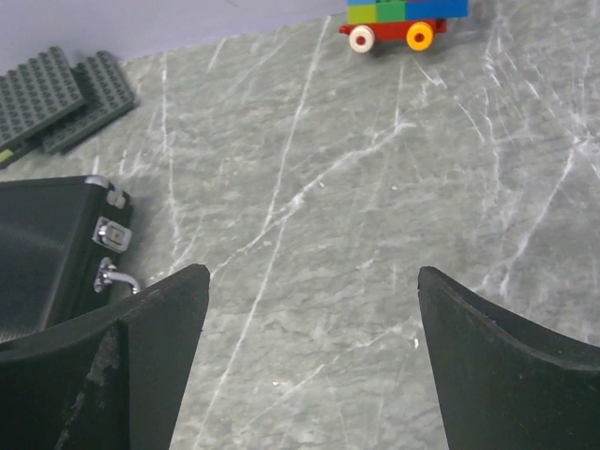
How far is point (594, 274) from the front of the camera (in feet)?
1.07

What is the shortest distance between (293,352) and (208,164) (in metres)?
0.24

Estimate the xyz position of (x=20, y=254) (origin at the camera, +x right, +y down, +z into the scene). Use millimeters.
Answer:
(-280, 30, 423)

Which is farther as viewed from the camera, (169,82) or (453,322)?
(169,82)

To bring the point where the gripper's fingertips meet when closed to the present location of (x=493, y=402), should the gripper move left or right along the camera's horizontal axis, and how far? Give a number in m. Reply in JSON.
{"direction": "right", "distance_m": 0.035}

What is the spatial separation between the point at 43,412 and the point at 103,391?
0.02 m

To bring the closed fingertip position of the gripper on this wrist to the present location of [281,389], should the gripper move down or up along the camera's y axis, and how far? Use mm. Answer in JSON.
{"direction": "down", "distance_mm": 128}

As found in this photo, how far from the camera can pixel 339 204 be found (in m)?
0.42

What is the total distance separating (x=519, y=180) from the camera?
14.79 inches

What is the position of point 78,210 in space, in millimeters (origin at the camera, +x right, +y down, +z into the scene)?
(-224, -15, 424)

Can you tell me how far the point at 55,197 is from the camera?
17.33 inches

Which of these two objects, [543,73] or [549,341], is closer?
[549,341]

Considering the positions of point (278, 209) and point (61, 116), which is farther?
point (61, 116)

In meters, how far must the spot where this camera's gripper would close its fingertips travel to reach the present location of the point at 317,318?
0.24

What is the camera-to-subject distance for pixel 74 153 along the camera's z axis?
0.56 meters

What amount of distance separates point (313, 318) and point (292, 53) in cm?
34.2

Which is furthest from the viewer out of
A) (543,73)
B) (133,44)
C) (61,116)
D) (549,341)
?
(133,44)

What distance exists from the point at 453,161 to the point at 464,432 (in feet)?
1.14

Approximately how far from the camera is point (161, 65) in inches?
23.06

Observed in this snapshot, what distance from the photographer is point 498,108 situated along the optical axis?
41.3cm

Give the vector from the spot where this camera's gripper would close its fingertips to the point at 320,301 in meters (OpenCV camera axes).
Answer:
(0.016, 0.054, 0.235)

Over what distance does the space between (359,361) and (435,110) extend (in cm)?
27.4

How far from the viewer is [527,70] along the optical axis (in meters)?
0.42

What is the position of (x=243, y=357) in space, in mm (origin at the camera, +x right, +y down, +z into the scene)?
(-52, 124, 383)

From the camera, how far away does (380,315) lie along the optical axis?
14.28 inches

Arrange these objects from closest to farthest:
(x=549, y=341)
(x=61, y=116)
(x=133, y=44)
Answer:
1. (x=549, y=341)
2. (x=61, y=116)
3. (x=133, y=44)

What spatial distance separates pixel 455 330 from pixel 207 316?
1.114 ft
